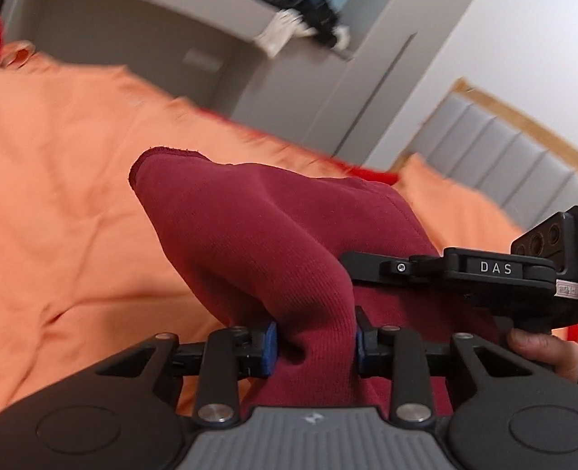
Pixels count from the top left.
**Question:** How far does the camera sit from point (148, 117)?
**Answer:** 575 mm

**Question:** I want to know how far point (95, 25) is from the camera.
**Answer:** 1502 mm

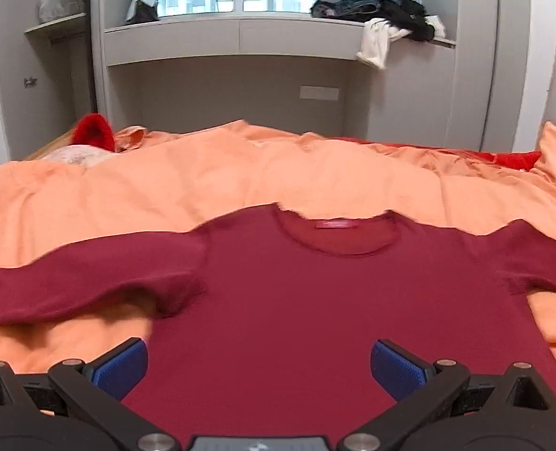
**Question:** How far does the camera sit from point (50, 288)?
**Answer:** 325 mm

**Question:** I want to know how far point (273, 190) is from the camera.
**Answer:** 565 mm

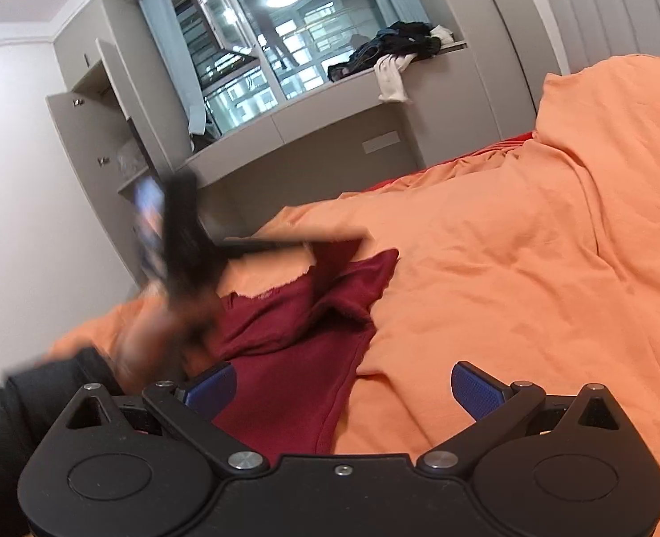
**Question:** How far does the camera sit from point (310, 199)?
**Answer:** 2395 mm

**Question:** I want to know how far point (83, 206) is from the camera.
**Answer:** 1609 mm

